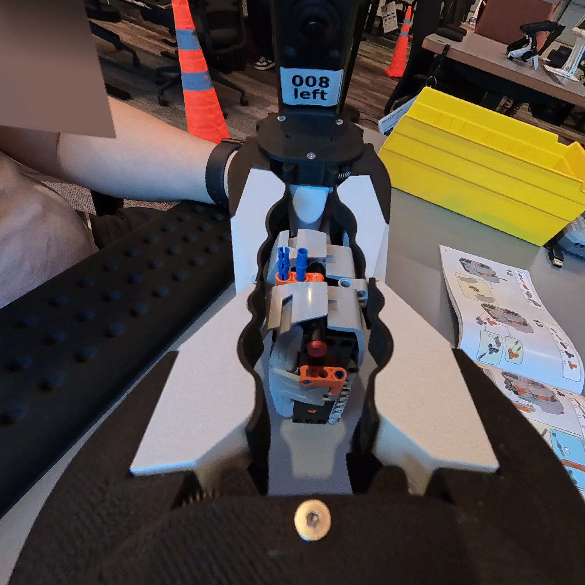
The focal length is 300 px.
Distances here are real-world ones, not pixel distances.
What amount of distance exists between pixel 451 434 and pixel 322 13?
19.8 centimetres

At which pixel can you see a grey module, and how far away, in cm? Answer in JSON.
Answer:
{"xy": [583, 240], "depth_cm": 41.2}

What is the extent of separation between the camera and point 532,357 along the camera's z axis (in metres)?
0.27

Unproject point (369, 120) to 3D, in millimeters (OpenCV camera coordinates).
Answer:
(722, -1568, 2826)

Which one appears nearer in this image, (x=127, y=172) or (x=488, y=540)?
(x=488, y=540)

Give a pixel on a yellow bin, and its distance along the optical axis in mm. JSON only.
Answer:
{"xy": [485, 173], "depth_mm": 408}

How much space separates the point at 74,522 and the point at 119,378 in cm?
16.5

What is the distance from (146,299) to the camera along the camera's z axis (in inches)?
9.35

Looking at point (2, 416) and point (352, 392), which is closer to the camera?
point (2, 416)

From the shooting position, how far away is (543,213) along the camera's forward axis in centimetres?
40.5

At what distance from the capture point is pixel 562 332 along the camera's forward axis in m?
0.30

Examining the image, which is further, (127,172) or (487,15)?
(487,15)

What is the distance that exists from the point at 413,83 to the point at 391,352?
2.21 metres

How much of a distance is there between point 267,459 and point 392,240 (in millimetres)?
297

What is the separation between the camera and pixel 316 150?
0.670ft

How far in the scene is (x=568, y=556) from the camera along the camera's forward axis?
0.141 feet

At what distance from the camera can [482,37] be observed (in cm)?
199.9

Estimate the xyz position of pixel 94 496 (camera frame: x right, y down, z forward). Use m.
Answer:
(-0.037, 0.038, 0.059)

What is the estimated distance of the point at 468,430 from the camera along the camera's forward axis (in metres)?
0.06

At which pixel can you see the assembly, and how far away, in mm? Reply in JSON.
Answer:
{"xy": [316, 342], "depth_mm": 124}
